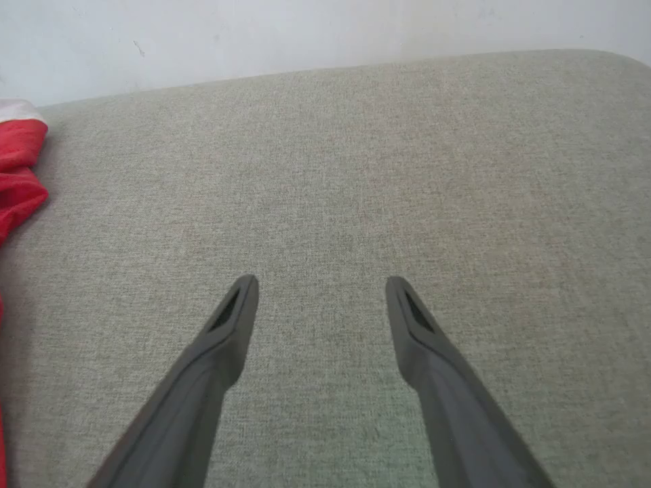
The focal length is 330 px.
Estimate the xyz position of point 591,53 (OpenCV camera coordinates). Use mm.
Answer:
(263, -188, 322)

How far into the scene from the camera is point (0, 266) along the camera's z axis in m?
0.195

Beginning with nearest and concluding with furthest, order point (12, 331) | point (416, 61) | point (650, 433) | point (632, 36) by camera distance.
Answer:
point (650, 433) → point (12, 331) → point (416, 61) → point (632, 36)

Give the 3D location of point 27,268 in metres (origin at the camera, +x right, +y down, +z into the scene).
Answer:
(-0.177, 0.014, 0.192)

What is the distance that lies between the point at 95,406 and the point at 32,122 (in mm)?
256

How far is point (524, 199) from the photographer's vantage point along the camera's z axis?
0.195 meters

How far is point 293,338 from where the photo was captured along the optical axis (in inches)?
6.10

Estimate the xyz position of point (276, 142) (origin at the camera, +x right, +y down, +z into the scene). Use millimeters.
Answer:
(-36, -74, 243)

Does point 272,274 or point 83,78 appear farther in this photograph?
point 83,78

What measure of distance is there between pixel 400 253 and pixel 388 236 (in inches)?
0.50

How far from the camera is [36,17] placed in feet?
1.298

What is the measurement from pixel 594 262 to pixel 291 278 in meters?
0.154

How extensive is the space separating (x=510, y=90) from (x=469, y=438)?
28.6cm

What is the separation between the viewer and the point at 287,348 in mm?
153

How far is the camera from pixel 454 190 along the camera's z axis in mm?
202

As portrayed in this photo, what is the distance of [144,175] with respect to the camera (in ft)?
0.767

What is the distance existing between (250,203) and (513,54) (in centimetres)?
29.2

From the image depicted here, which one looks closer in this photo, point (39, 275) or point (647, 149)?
point (39, 275)

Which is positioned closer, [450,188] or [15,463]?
[15,463]

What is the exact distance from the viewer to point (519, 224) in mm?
184

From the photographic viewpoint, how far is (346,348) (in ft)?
0.496

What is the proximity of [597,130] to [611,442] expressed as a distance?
0.672ft

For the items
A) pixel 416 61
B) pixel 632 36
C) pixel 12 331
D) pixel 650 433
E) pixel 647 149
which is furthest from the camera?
pixel 632 36
